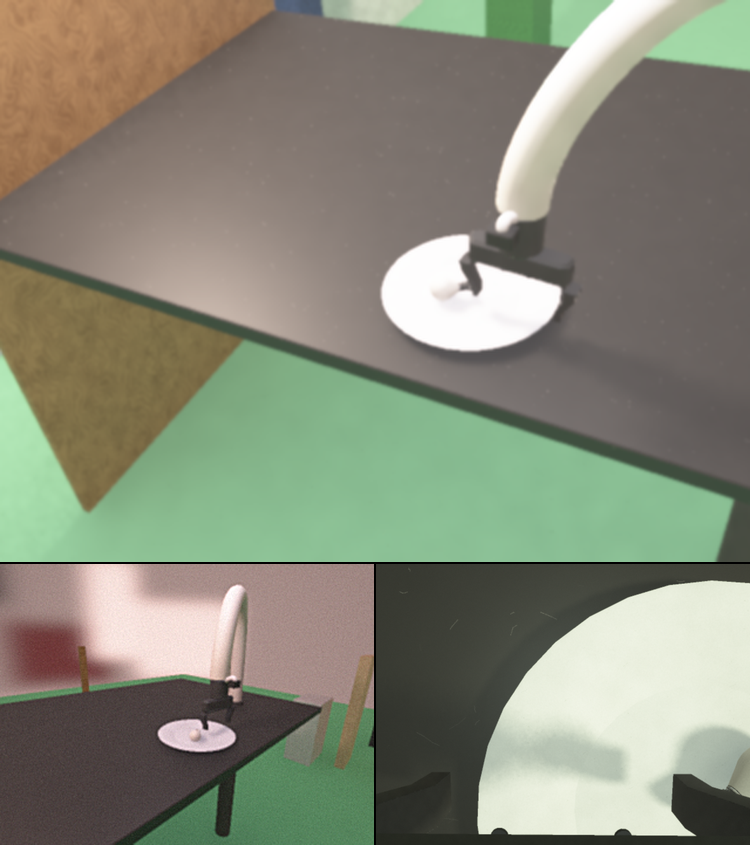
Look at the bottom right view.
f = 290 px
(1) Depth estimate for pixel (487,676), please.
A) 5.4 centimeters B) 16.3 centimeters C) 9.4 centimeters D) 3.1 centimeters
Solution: B
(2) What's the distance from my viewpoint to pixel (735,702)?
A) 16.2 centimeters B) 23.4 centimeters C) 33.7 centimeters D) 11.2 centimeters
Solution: A
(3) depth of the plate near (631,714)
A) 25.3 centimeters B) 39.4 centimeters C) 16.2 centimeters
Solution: C
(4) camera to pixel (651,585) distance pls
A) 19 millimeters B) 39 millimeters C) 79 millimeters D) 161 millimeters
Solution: D
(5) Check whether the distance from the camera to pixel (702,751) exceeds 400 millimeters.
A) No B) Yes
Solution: A
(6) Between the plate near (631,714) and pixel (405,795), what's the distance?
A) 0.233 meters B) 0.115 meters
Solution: B
